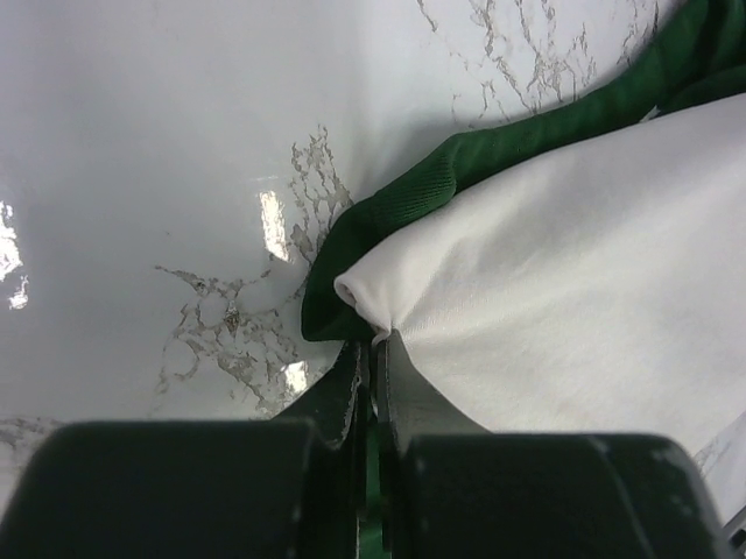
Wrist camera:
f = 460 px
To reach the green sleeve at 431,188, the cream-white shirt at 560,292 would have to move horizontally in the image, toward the left.
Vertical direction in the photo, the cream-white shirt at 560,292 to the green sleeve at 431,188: up.
